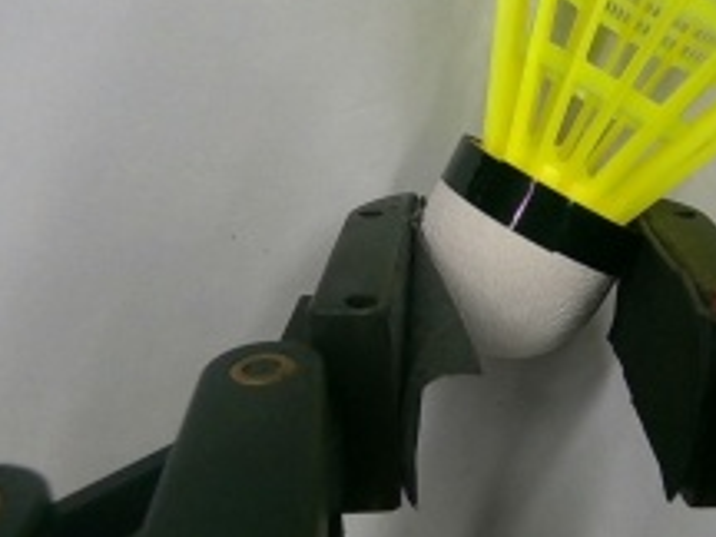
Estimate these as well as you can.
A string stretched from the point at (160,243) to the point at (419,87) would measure 4.5 centimetres.
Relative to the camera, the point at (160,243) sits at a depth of 11.2 centimetres.
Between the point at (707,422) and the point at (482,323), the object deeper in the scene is the point at (482,323).
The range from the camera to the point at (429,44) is 10.9 centimetres.
